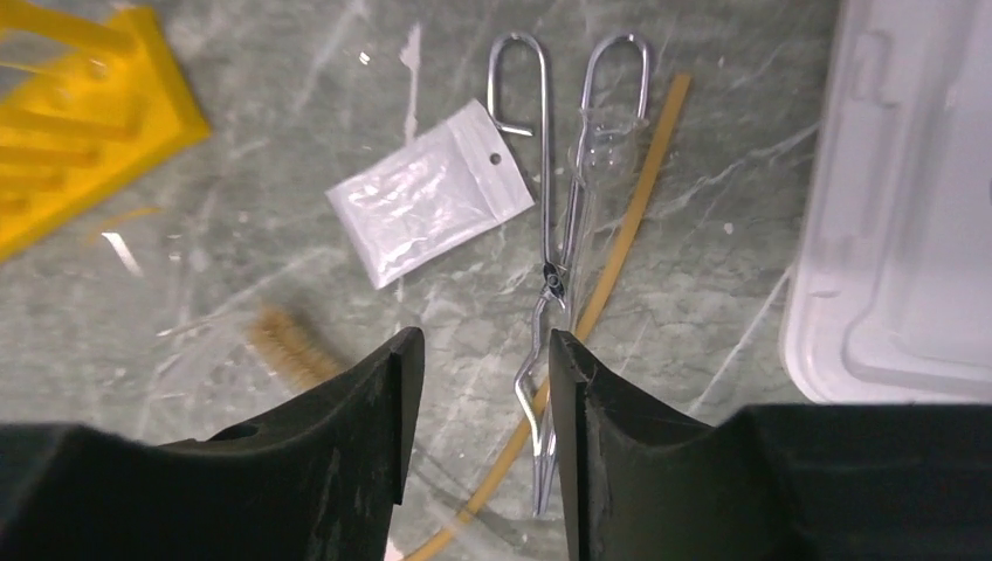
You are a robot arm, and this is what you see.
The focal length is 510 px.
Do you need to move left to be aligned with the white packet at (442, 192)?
Yes.
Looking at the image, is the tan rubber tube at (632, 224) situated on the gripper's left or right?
From what I can see, right.
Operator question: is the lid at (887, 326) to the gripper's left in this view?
No.
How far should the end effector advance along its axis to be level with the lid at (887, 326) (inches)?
1.6 inches.
